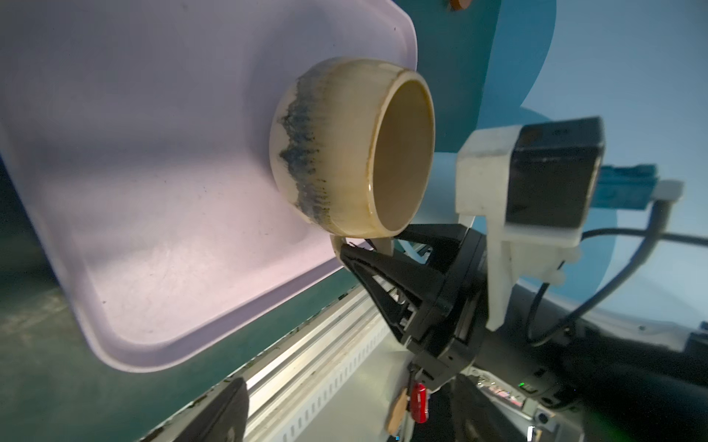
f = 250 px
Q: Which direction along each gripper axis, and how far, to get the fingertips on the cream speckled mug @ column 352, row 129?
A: 0.003 meters right; 0.080 meters up; 0.066 meters forward
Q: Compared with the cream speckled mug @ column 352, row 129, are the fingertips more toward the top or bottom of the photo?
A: bottom
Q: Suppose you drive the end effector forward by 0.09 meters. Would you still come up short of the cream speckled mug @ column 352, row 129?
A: no
